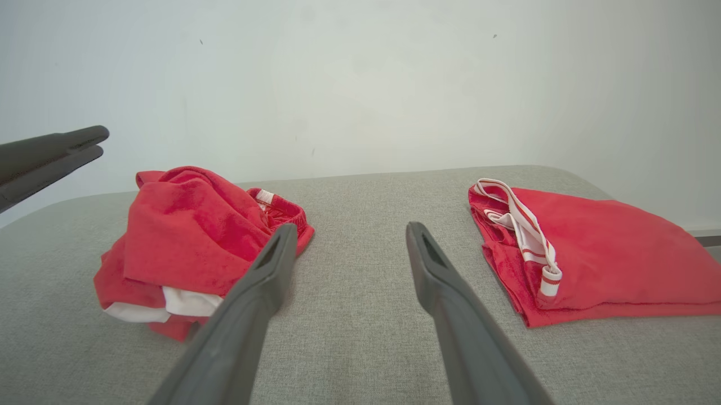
Guess how far the spot at column 639, row 332 is from the lens. Give it in millimeters.
Roughly 199 millimetres.
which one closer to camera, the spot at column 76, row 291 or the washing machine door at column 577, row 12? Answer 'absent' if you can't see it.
absent
Any garment in view? Write 1 for yes and 0 for no.
1
Distance of the spot at column 391, row 270 from the lens in millimeters?
Close to 265 millimetres.
